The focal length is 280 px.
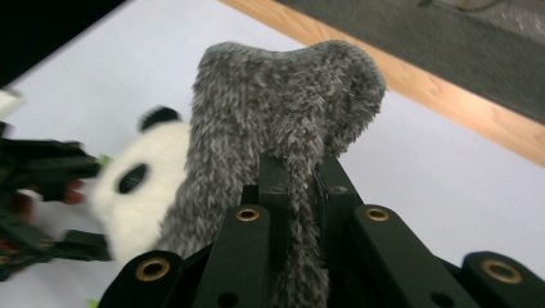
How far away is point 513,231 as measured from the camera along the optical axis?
0.26m

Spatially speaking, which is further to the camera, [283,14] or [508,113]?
[283,14]

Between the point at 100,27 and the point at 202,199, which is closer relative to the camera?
the point at 202,199

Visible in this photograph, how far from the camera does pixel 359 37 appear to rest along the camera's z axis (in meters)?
1.23

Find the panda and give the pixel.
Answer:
(138, 186)

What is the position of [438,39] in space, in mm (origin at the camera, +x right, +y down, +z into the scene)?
(725, -498, 1204)

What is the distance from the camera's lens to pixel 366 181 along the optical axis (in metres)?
0.28

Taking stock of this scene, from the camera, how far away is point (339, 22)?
50.31 inches

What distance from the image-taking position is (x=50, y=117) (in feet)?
1.14

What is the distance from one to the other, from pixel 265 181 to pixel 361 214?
0.03 meters

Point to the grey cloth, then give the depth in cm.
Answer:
(276, 102), 10.5 cm

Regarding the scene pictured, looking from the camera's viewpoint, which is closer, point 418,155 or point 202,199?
point 202,199

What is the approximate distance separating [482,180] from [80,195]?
396 millimetres

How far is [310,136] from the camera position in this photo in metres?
0.09

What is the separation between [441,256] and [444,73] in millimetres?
1110

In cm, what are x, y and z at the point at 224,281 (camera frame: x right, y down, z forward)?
(-0.9, 2.4, 5.1)

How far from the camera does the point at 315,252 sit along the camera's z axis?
80mm

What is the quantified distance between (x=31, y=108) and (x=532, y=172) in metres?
0.58

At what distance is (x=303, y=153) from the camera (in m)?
0.09
